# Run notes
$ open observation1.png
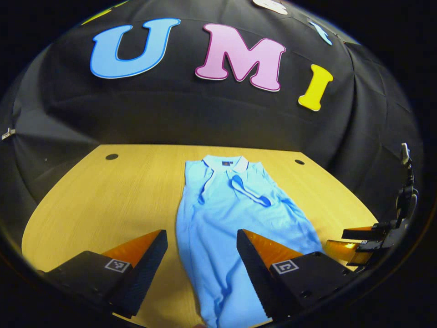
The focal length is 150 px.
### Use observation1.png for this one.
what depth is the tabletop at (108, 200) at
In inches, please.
10.2 inches.

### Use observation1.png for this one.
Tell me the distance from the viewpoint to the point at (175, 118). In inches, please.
20.3 inches.

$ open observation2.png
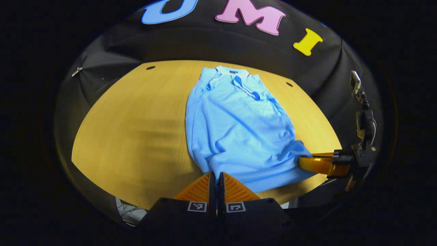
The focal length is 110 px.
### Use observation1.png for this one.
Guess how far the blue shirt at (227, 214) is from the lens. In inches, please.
11.5 inches.

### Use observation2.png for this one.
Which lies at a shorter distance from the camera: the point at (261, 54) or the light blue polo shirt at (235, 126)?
The light blue polo shirt at (235, 126).

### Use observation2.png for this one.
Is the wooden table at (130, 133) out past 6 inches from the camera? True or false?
True.

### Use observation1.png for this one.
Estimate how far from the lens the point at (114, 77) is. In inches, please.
12.4 inches.

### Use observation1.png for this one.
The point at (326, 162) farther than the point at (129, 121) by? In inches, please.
12.9 inches.

